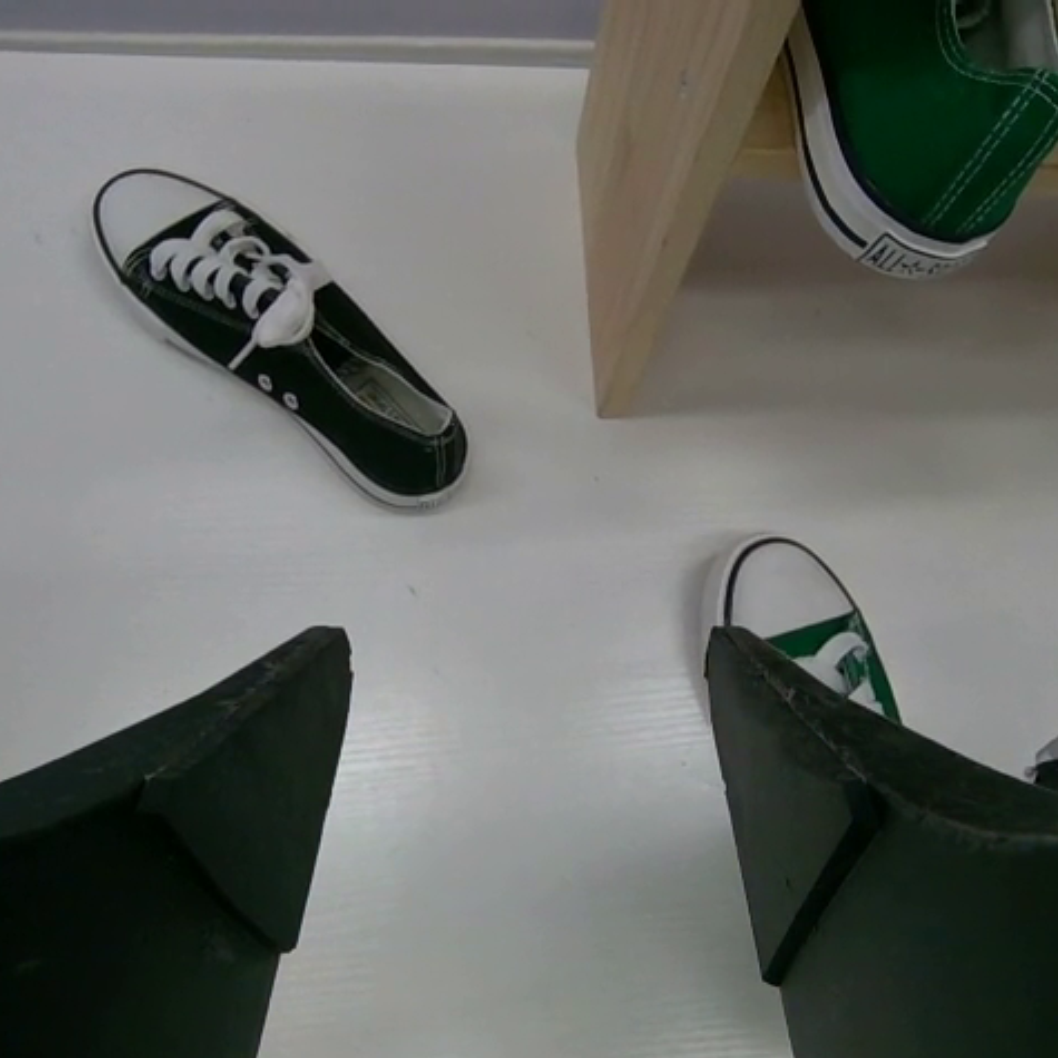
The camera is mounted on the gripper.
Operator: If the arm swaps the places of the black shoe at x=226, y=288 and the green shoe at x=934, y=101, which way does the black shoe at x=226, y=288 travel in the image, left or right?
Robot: right
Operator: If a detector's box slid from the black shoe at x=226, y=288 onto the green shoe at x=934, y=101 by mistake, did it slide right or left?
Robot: right
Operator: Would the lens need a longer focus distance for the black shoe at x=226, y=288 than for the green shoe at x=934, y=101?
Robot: yes
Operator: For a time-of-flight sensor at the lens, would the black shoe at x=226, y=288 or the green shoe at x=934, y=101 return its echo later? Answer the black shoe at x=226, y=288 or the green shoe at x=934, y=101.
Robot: the black shoe
